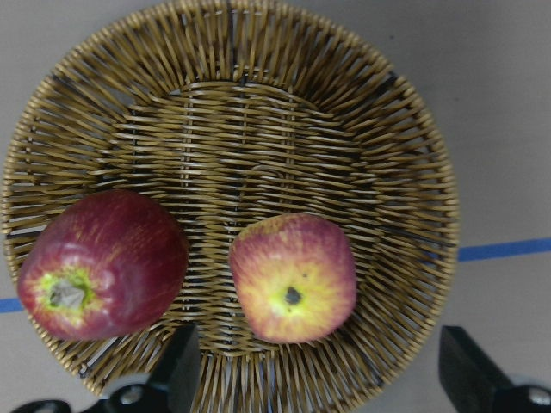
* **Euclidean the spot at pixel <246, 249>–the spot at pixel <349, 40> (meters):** 0.118
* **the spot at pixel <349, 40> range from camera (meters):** 0.202
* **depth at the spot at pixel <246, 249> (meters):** 0.203
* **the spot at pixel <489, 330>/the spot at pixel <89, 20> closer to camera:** spot at pixel <89, 20>
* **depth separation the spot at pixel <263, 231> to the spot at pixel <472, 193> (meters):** 0.054
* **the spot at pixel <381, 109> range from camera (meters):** 0.223
